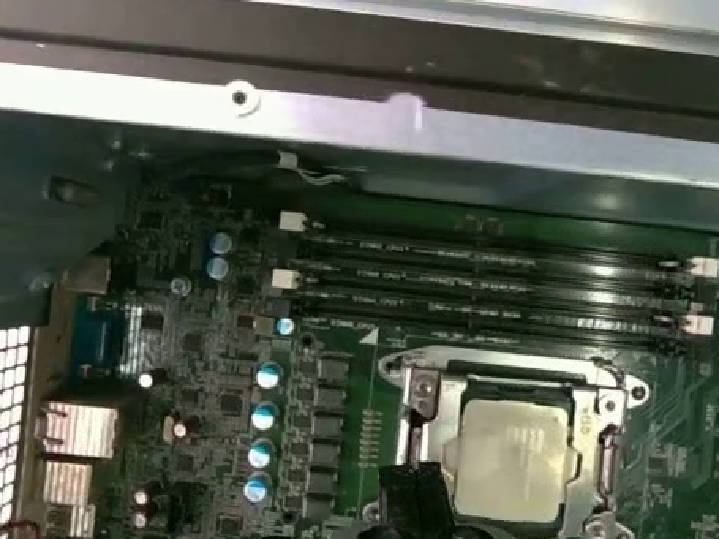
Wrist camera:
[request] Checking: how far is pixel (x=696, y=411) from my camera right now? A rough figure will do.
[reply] Roughly 0.24 metres from the viewpoint.
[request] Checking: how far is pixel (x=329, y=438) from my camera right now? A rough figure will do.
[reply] Roughly 0.24 metres from the viewpoint.
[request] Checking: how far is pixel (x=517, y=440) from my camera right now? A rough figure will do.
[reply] Roughly 0.23 metres from the viewpoint.
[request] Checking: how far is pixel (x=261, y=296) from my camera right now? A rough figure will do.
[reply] Roughly 0.24 metres from the viewpoint.
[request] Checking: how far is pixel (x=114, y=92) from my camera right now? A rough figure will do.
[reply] Roughly 0.09 metres from the viewpoint.
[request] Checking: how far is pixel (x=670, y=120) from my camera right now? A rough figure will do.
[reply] Roughly 0.09 metres from the viewpoint.
